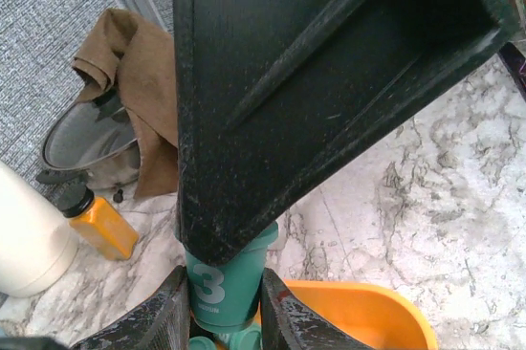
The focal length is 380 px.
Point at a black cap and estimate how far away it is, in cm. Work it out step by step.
Pixel: (76, 200)
Endpoints: (62, 213), (87, 188)
Size in pixels = sqrt((87 - 62)**2 + (213 - 188)**2) = 35 px
Real size ~ 3.9 cm
Depth = focal length * real size / size in pixels = 380 * 3.9 / 35 = 42.3 cm
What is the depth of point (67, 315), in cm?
46.9
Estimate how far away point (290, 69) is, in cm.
7.9
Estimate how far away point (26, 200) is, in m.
0.472
